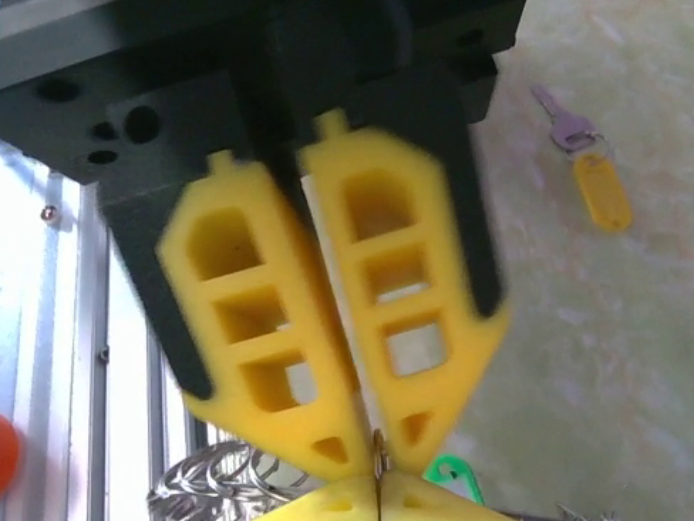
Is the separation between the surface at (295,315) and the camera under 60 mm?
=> No.
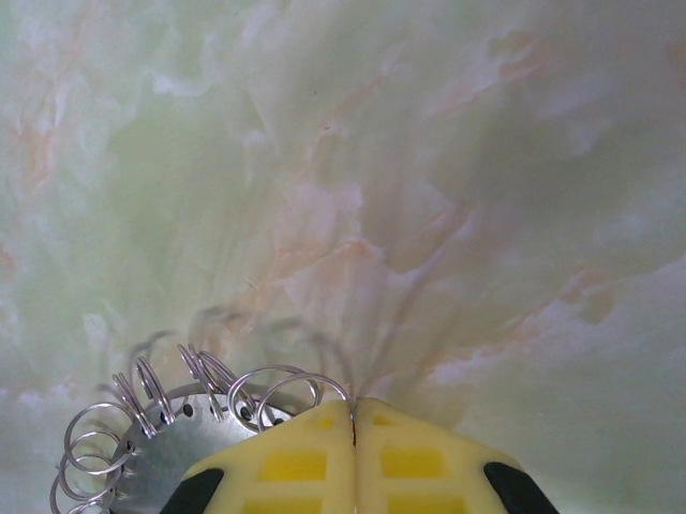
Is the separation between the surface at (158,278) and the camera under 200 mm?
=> Yes.
